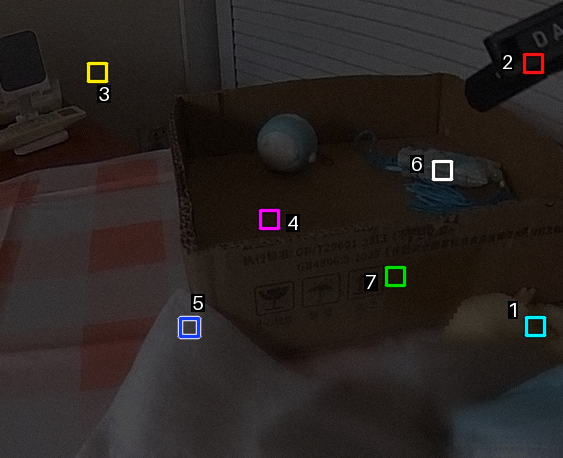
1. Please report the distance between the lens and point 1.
Maybe 33.1 centimetres.
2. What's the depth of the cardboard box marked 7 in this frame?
Estimated at 30.2 centimetres.
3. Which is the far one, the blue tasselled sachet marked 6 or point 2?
Looks like the blue tasselled sachet marked 6.
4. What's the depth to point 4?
About 41.5 centimetres from the camera.
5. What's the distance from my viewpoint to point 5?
Around 27.5 centimetres.
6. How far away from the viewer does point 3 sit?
The camera is 100.2 centimetres from point 3.
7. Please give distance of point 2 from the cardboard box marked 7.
Roughly 13.5 centimetres.
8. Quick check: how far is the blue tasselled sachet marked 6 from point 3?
~76.3 centimetres
